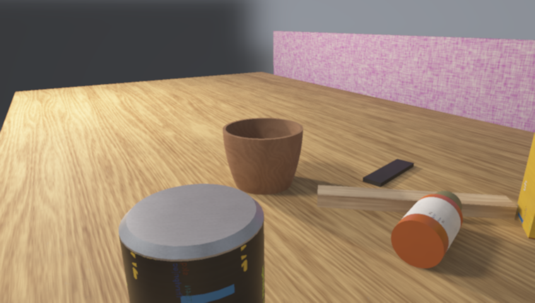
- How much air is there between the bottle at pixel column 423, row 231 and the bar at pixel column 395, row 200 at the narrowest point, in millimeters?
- approximately 11 mm
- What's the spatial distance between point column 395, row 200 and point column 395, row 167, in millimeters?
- approximately 124 mm
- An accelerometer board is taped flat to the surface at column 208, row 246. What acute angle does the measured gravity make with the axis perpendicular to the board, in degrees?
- approximately 44°
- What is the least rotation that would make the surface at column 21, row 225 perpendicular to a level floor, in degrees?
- approximately 90°
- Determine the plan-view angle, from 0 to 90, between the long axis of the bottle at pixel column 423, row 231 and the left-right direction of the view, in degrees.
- approximately 51°
